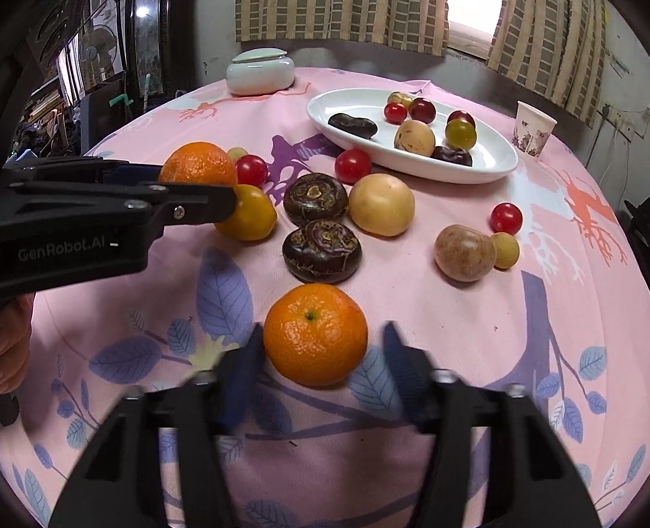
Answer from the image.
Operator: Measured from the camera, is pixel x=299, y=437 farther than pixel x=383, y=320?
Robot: No
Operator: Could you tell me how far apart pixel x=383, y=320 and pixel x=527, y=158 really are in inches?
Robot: 14.4 inches
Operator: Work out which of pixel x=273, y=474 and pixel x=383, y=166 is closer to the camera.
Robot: Pixel x=273, y=474
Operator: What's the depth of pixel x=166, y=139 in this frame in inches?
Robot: 10.8 inches
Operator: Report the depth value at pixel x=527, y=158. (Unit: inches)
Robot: 10.9 inches
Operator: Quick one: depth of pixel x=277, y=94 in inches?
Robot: 14.9 inches
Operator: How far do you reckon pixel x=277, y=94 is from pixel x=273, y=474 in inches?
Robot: 19.5 inches
